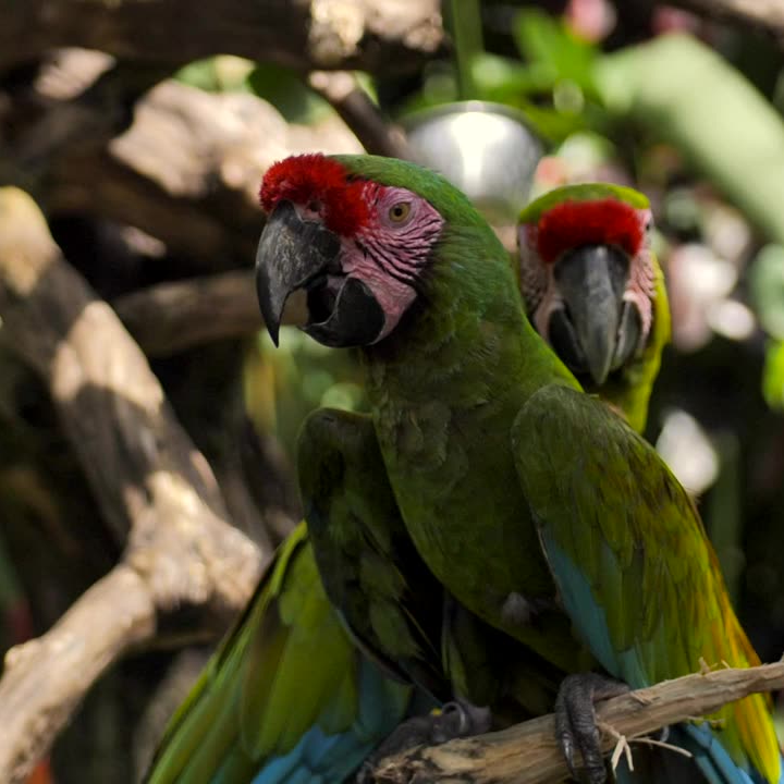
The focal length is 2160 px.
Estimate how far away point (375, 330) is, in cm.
112.9
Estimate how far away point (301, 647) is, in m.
1.331
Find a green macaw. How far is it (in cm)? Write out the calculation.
Location: (596, 289)
Opposite edges: (565, 186), (638, 431)
Size in pixels = √((638 - 565)² + (431 - 186)²) = 256 px
Actual size ≈ 15.4 cm
Distance = focal length · actual size / size in pixels = 2160 · 15.4 / 256 = 129.9 cm
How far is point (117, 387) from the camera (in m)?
1.506
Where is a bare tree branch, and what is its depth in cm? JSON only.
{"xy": [619, 715], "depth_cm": 110.8}
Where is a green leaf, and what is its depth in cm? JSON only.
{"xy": [743, 169], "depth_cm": 204.0}
